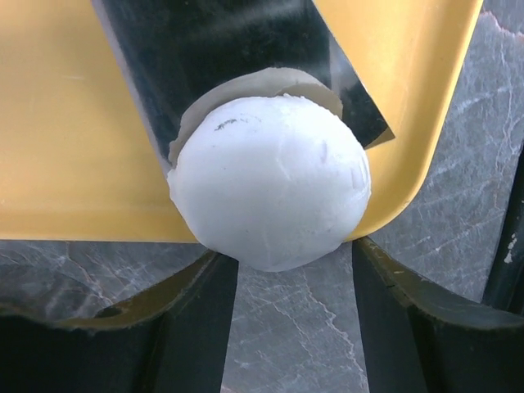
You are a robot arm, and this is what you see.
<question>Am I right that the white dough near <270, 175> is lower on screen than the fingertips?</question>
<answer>No.</answer>
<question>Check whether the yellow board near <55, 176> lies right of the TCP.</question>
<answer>no</answer>
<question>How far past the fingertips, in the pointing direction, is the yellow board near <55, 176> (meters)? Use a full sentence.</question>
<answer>The fingertips would draw even with the yellow board near <55, 176> after a forward move of 0.005 meters.</answer>
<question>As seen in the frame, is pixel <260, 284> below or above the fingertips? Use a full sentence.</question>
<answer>Pixel <260, 284> appears below the fingertips in the frame.</answer>
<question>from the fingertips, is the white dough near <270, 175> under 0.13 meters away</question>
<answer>yes</answer>
